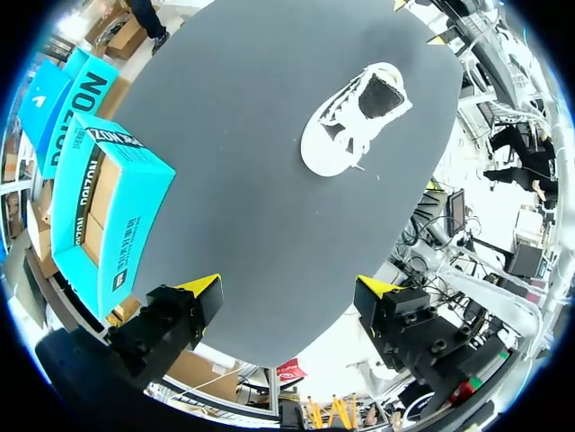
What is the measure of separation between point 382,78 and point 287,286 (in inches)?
15.01

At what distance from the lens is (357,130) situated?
9.09 inches

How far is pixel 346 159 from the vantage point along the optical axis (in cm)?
26.2

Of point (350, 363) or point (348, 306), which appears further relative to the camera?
point (350, 363)

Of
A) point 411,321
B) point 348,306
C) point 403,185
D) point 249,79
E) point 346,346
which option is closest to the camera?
point 411,321

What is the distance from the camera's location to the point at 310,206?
32.4cm

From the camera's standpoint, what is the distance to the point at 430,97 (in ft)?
0.99

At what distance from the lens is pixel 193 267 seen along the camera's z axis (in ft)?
1.08

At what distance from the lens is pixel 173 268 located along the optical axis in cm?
32.7

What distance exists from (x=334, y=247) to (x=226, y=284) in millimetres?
220

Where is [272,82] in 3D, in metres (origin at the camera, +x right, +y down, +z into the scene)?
(-0.030, -0.230, 0.282)

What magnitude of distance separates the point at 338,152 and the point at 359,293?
20.5cm

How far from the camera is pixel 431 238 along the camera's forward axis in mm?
1015

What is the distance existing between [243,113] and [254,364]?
1.944ft

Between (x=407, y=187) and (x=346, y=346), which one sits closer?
(x=407, y=187)

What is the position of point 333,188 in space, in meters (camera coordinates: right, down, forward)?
(0.077, -0.040, 0.322)

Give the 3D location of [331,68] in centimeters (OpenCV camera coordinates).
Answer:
(8.0, -27.3, 28.2)

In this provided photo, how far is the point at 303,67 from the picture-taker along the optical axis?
27.9 centimetres

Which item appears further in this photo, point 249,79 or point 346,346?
point 346,346

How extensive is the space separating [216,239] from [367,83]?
1.151 ft

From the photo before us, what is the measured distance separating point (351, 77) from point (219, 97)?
9.92 inches

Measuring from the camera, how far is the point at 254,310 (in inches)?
13.96

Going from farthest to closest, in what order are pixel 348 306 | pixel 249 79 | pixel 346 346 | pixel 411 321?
pixel 346 346
pixel 348 306
pixel 249 79
pixel 411 321
